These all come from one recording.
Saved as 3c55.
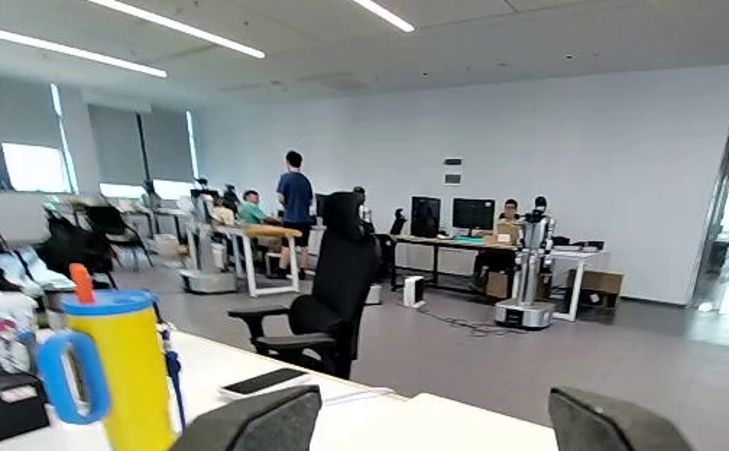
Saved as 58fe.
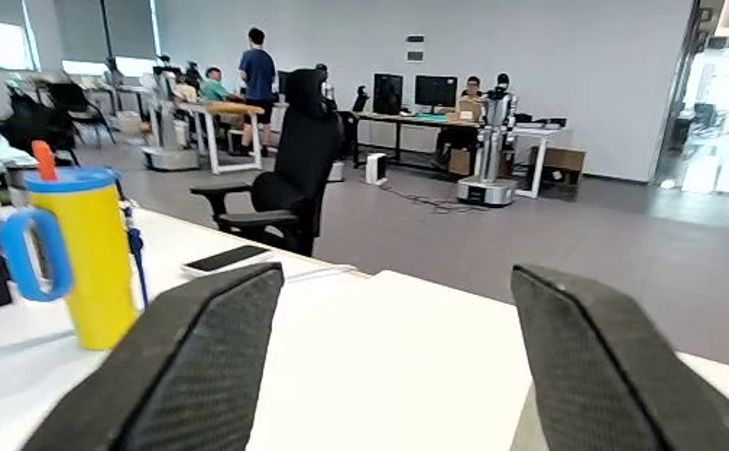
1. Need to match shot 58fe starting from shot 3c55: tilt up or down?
down
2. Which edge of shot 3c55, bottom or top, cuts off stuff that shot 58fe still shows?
bottom
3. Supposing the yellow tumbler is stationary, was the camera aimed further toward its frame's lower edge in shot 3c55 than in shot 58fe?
no
